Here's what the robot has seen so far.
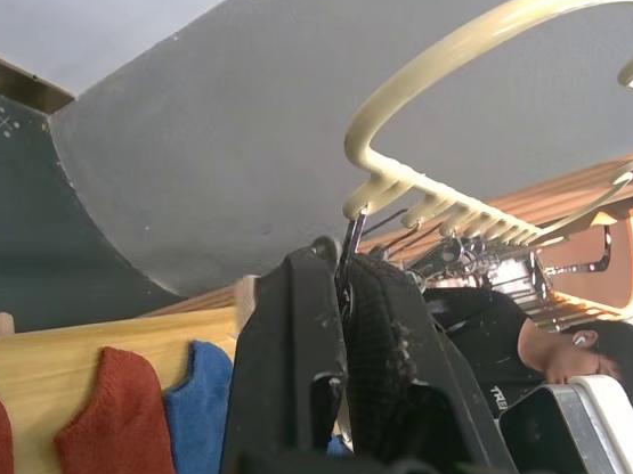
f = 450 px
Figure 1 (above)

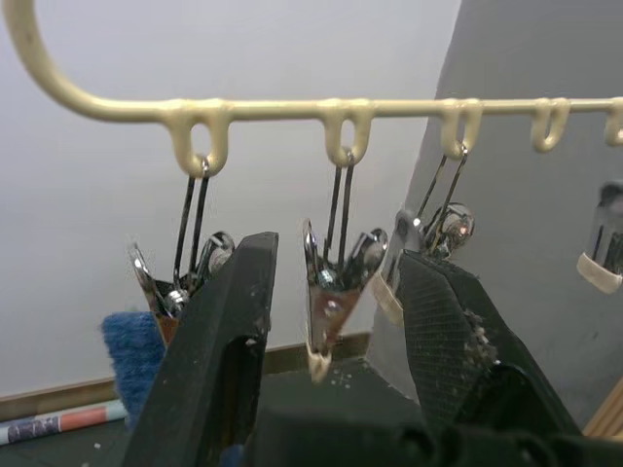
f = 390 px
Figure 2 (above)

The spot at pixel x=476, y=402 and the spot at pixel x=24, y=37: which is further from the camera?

The spot at pixel x=24, y=37 lies farther out.

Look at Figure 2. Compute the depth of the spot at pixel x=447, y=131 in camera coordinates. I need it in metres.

Roughly 0.166 m from the viewpoint.

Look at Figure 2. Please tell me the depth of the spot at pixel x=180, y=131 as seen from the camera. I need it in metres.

Approximately 0.115 m.

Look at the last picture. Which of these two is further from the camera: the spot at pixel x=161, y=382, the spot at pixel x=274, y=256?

Farther: the spot at pixel x=274, y=256

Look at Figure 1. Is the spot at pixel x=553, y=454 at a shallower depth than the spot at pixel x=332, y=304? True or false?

False.

